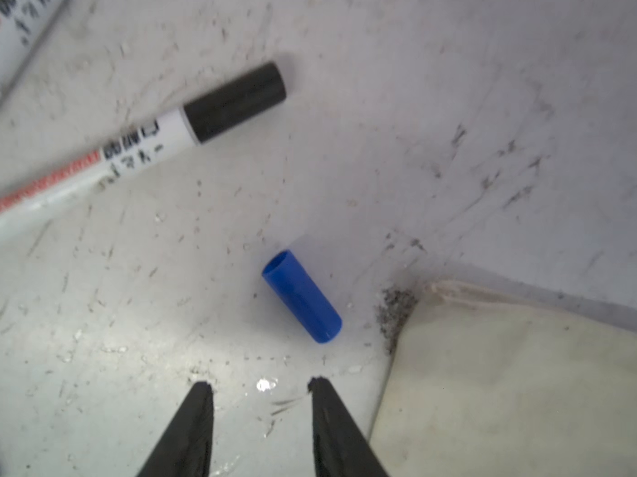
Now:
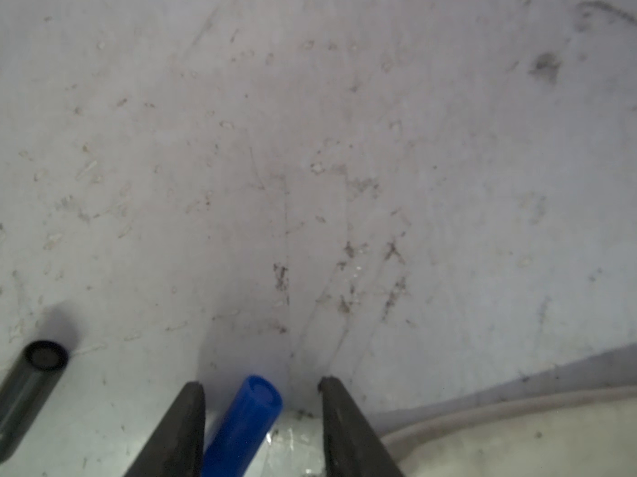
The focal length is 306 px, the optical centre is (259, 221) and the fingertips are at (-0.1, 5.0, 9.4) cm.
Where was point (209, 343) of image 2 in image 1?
[384, 153]
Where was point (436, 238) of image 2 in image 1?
[564, 172]
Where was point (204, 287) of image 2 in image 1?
[404, 109]
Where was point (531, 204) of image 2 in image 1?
[627, 185]
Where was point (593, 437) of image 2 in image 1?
[590, 344]
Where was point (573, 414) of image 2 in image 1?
[587, 323]
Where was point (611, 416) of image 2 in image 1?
[611, 335]
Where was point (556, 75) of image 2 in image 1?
out of view
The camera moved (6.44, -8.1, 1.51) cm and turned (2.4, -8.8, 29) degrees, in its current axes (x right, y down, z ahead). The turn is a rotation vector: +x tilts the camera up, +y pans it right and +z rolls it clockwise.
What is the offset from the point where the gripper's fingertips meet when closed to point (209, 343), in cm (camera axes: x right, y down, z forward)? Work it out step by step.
In image 1: (384, 153)
Lens distortion: small
Corrected for the turn = (384, 153) rotated by (-2.4, 8.8, -29) degrees = (389, 95)
Parallax in y = 95 - 343 = -248 px
Pixels from centre = 95 - 221 = -126 px
Depth = (focal length * move down - pixels from centre * move ahead) / parallax = (306 * (-8.1) - (-126) * 1.51) / (-248) = (-2478.6 - (-190.26)) / (-248) = -2288.34 / (-248) = 9.2 cm
Right of the camera: about -1.5 cm
Down from the camera: about 3.4 cm
From the fingertips = (right, down, depth) - fingertips = (-1.5, 3.4, 9.2) - (-0.1, 5.0, 9.4) = (-1.4, -1.6, -0.2) cm
Between the fingers? maybe
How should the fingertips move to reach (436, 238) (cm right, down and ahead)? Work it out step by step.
In image 1: (564, 172)
Lens distortion: small
Corrected for the turn = (564, 172) rotated by (-2.4, 8.8, -29) degrees = (592, 1)
Parallax in y = 1 - 238 = -237 px
Pixels from centre = 1 - 221 = -220 px
Depth = (focal length * move down - pixels from centre * move ahead) / parallax = (306 * (-8.1) - (-220) * 1.51) / (-237) = (-2478.6 - (-332.2)) / (-237) = -2146.4 / (-237) = 9.1 cm
Right of the camera = (x - centre x) * depth / focal length = (436 - 259) * 9.1 / 306 = 5.3 cm
Down from the camera = (y - centre y) * depth / focal length = (238 - 221) * 9.1 / 306 = 0.5 cm
From the fingertips = (right, down, depth) - fingertips = (5.3, 0.5, 9.1) - (-0.1, 5.0, 9.4) = (5.4, -4.5, -0.3) cm
Between the fingers? no
